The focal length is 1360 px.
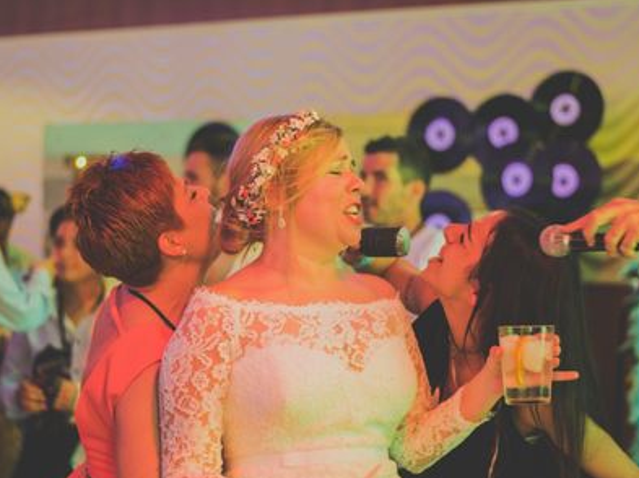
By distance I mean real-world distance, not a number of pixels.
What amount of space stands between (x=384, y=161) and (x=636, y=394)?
137 cm

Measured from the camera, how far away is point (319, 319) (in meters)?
2.39

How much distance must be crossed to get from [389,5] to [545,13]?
2.71 ft

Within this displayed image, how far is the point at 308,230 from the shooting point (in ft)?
8.07

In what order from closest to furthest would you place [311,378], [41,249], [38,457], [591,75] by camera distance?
[311,378], [38,457], [591,75], [41,249]

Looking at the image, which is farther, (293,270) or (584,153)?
(584,153)

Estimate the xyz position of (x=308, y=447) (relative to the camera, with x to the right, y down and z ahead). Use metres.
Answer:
(-0.02, 0.36, 2.35)

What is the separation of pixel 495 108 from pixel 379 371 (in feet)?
13.0

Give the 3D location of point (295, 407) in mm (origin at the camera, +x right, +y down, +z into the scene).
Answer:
(-41, 286, 2317)

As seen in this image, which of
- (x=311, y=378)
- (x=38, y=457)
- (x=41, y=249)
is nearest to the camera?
(x=311, y=378)

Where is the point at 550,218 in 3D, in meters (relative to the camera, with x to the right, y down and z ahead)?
(1.00, -0.09, 5.95)

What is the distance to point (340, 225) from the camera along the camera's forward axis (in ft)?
8.03

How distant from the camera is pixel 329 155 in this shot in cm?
246

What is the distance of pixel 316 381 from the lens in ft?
7.64

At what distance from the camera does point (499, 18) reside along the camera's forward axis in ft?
21.0

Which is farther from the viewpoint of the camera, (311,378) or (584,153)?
(584,153)

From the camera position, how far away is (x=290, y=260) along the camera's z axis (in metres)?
2.46

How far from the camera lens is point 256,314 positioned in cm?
237

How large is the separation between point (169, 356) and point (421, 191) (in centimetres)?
330

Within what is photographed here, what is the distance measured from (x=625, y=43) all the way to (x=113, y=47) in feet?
9.27

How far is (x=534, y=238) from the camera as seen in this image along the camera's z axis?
301 centimetres

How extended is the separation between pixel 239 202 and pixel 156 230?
10.9 inches

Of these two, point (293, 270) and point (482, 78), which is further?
point (482, 78)
